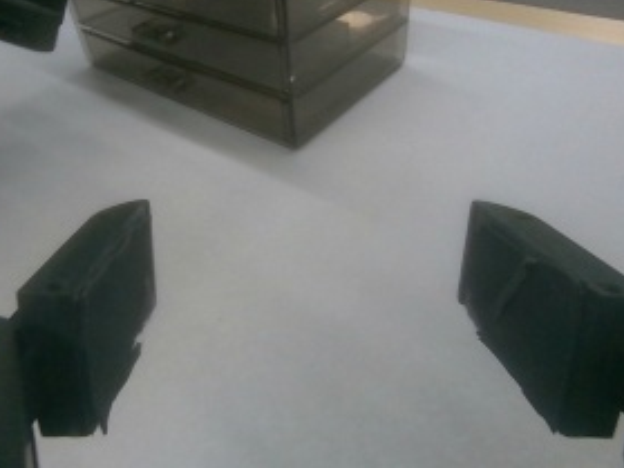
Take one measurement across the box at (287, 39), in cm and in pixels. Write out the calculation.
True span: about 25.8 cm
Endpoints: (83, 39), (405, 39)
Apparent span = 405 - 83 = 322 px
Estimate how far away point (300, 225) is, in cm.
25.7
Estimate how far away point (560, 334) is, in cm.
7.1
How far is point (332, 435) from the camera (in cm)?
17.6
